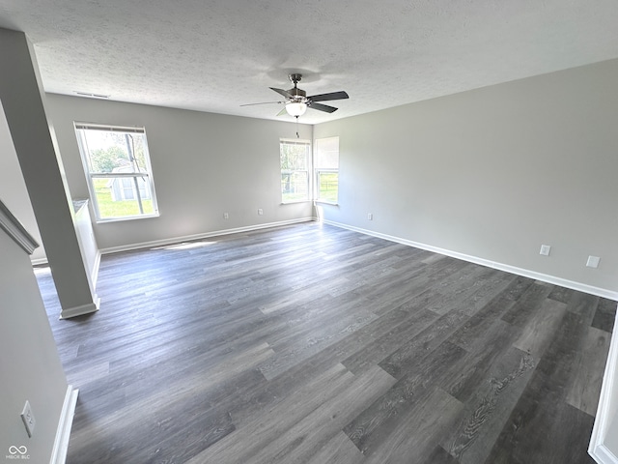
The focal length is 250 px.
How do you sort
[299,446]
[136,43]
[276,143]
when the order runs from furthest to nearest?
[276,143], [136,43], [299,446]

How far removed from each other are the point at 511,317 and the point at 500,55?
247cm

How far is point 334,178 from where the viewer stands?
579cm

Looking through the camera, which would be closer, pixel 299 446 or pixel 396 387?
pixel 299 446

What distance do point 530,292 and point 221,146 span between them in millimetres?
5284

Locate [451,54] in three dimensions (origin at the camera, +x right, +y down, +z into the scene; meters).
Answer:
(1.33, -1.65, 2.30)

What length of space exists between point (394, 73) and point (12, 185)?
5.27 m

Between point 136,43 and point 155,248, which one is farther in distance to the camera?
point 155,248

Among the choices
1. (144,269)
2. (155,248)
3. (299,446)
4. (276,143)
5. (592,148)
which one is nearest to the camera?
(299,446)

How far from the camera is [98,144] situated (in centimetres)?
385

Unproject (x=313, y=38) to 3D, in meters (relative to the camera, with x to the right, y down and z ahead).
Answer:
(0.04, -1.57, 2.01)

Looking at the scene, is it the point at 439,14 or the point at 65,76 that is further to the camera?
the point at 65,76

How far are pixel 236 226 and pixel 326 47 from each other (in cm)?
400

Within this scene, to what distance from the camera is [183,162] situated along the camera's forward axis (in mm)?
4531

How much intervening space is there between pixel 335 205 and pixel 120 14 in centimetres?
463

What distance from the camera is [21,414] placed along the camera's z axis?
3.14 feet

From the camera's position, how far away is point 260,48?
7.15 ft

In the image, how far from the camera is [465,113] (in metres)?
3.44

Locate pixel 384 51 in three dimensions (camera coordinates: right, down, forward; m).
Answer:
(0.69, -1.63, 2.24)

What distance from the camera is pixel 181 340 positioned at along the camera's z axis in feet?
6.84

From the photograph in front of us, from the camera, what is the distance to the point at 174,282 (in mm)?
3102

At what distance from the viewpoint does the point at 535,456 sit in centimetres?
123

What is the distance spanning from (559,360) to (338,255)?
8.64 ft
